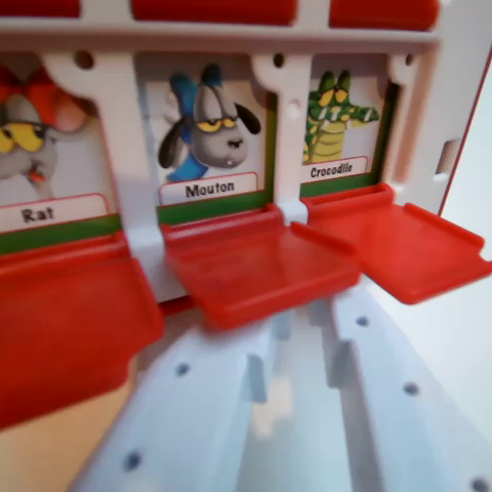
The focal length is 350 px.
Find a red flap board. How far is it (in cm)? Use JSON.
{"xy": [419, 255], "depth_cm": 6.6}
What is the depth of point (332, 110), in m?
0.079
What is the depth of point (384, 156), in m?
0.090
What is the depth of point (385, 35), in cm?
6.5
